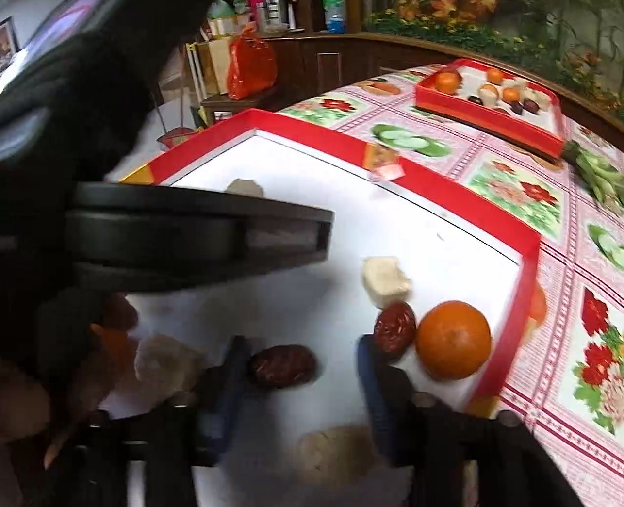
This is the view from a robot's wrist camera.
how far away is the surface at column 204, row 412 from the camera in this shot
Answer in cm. approximately 6.9 cm
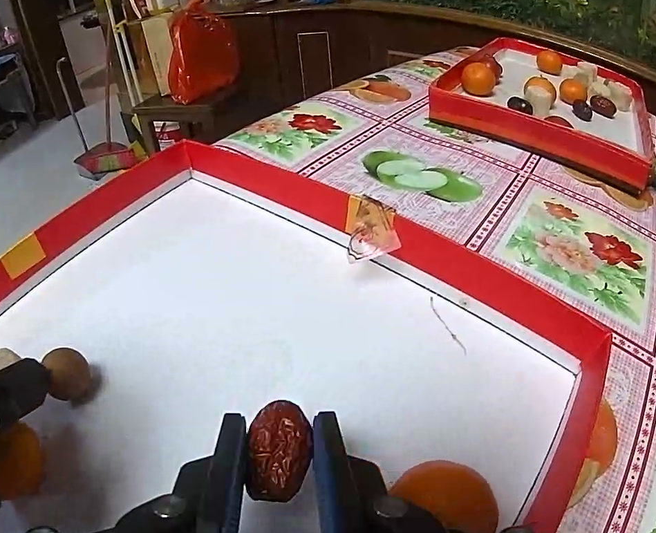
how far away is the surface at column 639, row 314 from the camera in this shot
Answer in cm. approximately 18.6 cm
